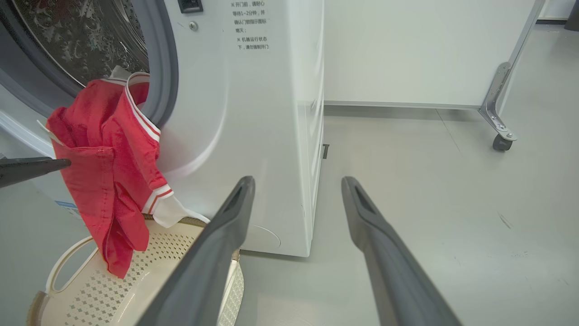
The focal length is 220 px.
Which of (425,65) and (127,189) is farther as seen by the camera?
(425,65)

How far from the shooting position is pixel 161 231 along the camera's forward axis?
431 millimetres

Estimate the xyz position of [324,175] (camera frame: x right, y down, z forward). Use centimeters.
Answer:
(10.6, -1.1, 66.6)

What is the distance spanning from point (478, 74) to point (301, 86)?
30.57 inches

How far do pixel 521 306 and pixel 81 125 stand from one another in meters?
0.790

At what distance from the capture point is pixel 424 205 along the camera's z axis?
1.846 ft

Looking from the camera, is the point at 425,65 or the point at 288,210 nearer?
the point at 288,210

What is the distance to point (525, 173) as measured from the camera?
0.613 metres

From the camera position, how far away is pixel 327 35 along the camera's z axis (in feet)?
2.259

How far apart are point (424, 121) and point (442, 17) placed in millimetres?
345

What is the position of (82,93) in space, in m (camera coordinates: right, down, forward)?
(-0.305, -0.126, 0.318)

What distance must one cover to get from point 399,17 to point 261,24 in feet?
2.111

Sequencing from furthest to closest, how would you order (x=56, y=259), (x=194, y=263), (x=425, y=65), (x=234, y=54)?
(x=425, y=65), (x=56, y=259), (x=234, y=54), (x=194, y=263)

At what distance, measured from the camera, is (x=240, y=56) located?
0.208 metres

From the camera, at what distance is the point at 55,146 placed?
0.279m

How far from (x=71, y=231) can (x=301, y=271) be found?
0.630m

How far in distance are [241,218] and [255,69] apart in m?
0.174

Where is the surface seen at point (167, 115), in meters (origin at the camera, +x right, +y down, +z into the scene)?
(-0.157, -0.082, 0.286)

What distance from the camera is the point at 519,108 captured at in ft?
2.852

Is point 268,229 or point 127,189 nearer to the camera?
point 127,189

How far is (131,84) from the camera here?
308mm

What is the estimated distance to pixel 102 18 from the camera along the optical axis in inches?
19.68

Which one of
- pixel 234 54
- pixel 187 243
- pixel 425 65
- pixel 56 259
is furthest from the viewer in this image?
pixel 425 65
